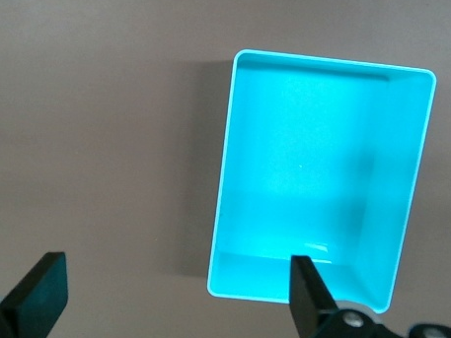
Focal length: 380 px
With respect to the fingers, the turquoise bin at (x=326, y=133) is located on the right.
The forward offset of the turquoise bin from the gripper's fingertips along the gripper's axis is 400 mm.
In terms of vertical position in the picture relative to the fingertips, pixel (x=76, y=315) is further down.
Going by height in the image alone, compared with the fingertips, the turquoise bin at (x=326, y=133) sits higher.
